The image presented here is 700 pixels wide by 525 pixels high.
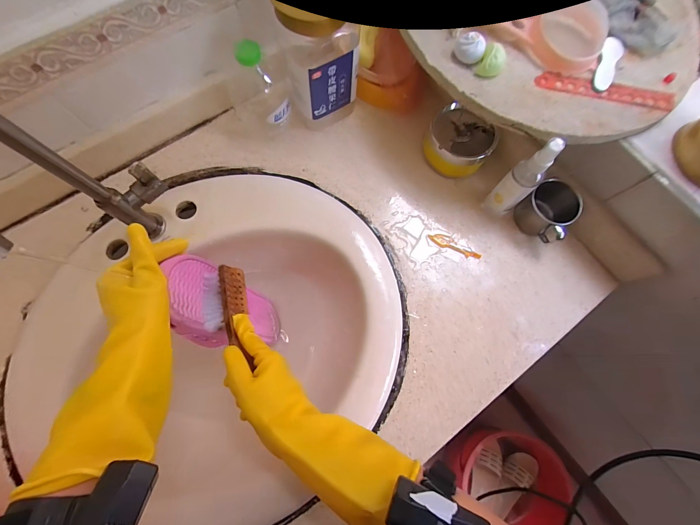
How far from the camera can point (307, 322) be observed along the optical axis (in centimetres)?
50.0

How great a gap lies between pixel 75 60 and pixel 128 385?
373 millimetres

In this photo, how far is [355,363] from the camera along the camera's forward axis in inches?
16.11

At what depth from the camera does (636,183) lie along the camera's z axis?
37.9 centimetres

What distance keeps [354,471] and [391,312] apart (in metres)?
0.202

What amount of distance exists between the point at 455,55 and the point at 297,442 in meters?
0.451

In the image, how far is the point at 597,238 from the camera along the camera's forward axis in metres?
0.439

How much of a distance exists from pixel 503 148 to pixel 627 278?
0.254 m

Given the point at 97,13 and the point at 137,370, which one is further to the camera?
the point at 97,13

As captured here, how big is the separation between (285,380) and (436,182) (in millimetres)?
363

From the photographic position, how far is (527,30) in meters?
0.372

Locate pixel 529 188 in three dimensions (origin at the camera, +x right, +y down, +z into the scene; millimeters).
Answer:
(237, -98, 412)

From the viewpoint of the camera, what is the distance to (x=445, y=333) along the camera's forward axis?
424 mm

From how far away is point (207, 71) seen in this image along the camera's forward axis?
1.490 ft

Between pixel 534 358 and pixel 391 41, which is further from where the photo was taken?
pixel 391 41

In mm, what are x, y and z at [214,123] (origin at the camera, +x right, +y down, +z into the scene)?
(-218, -223, 501)

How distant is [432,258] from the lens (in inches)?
17.90

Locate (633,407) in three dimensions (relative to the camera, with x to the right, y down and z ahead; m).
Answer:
(0.592, 0.304, 0.651)

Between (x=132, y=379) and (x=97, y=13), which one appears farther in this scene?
(x=97, y=13)

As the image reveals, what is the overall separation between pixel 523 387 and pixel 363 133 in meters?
0.997

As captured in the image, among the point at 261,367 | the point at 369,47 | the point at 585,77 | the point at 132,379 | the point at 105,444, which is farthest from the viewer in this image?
the point at 369,47

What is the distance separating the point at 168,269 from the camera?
1.110 ft

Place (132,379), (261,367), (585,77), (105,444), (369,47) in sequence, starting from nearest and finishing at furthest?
(105,444)
(132,379)
(261,367)
(585,77)
(369,47)
